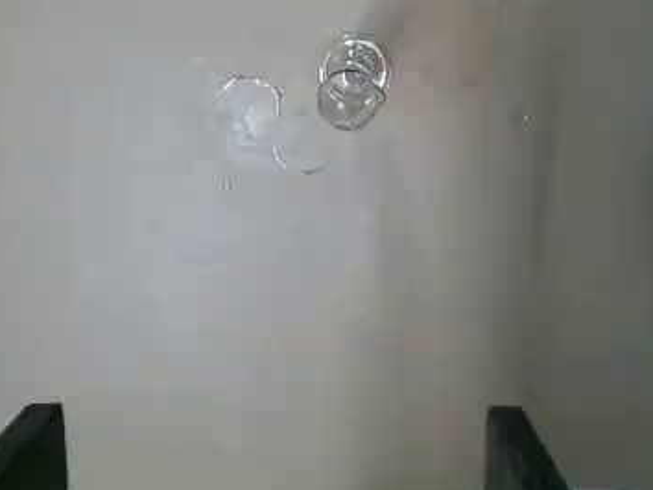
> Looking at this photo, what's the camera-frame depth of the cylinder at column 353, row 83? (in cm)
57.7 cm
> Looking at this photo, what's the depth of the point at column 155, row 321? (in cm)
64.7 cm
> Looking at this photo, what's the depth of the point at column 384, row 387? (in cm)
65.8 cm
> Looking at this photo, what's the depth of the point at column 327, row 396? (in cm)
66.2 cm
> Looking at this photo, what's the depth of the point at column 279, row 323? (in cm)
64.3 cm
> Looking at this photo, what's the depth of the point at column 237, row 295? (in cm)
63.7 cm
